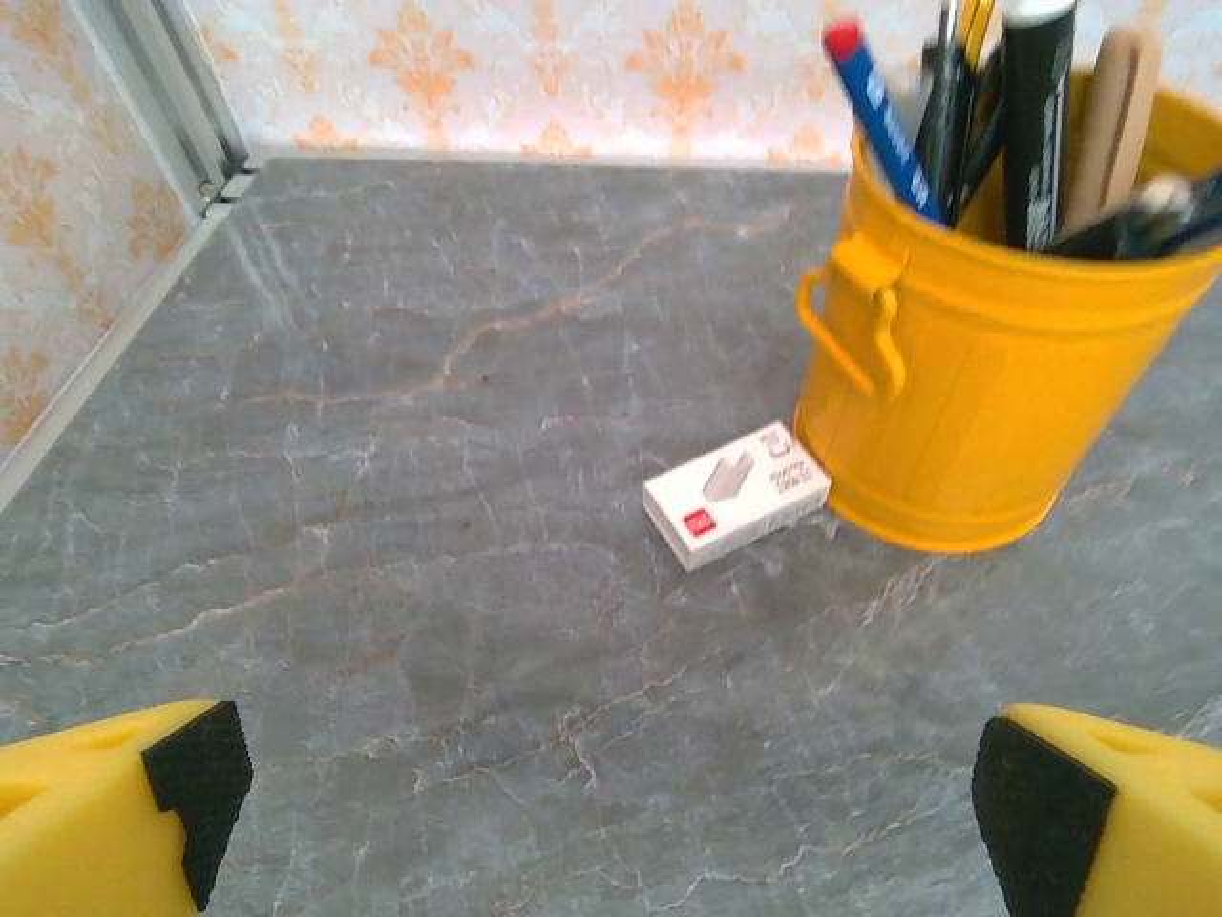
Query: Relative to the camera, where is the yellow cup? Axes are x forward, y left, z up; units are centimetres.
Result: (18.1, -9.0, 2.4)
